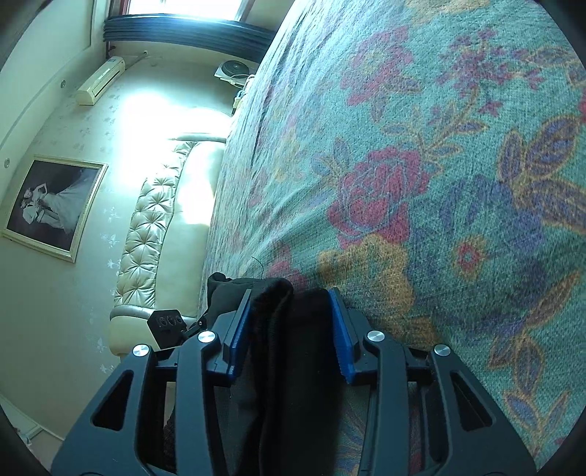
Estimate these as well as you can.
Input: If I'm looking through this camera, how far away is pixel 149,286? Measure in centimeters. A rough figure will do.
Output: About 108 cm from the camera.
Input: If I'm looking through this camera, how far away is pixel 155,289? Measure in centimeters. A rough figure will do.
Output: About 108 cm from the camera.
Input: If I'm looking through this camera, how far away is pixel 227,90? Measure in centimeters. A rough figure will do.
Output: About 205 cm from the camera.
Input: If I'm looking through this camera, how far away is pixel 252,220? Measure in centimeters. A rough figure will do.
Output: About 33 cm from the camera.
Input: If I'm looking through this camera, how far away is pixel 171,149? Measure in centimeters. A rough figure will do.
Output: About 142 cm from the camera.
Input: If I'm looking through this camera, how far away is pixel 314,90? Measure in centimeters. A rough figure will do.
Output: About 20 cm from the camera.
